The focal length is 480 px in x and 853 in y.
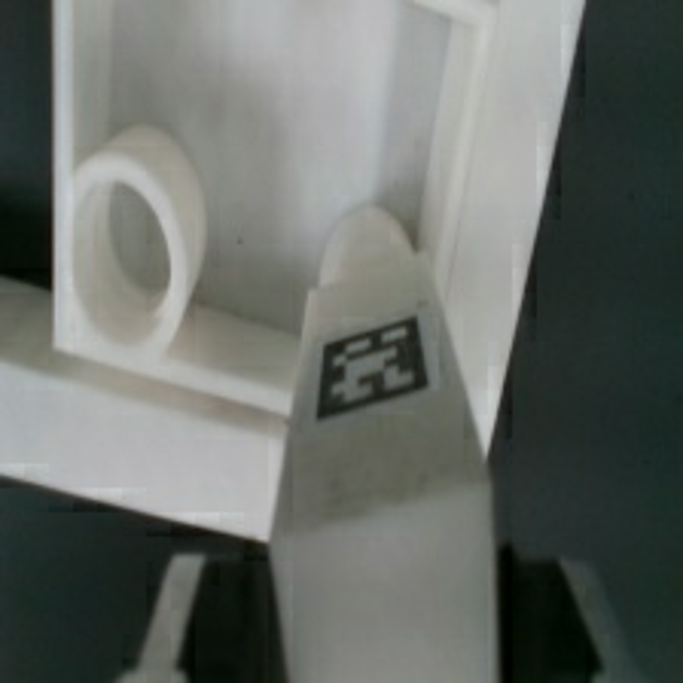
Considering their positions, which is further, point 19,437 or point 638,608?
point 638,608

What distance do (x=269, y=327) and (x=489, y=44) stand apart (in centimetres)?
8.4

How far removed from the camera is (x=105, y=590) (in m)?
0.183

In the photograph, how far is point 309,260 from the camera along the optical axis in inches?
6.21

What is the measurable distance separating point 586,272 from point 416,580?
0.119m

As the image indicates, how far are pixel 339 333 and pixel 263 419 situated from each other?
41 millimetres

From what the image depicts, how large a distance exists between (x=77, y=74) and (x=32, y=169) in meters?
0.039

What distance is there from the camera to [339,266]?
5.63 inches

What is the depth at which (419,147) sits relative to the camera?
0.152m

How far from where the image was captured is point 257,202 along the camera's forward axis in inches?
6.03

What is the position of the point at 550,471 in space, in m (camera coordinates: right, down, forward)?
(0.077, 0.029, 0.182)

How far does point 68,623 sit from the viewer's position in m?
0.186

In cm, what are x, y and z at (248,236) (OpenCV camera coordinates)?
(-3.2, -1.8, 15.5)

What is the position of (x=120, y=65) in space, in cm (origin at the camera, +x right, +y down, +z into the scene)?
(-6.6, -4.5, 14.2)

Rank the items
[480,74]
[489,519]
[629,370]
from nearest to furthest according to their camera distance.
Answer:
[489,519] < [480,74] < [629,370]

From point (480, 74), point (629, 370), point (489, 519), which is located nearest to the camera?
point (489, 519)

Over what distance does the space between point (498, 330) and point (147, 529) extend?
0.427 ft

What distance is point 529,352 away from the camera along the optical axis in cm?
17.1

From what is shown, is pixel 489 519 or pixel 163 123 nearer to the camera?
pixel 489 519

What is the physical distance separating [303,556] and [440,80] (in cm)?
10.6

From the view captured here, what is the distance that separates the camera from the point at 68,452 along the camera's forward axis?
139 millimetres

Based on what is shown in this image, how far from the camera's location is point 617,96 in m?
0.153
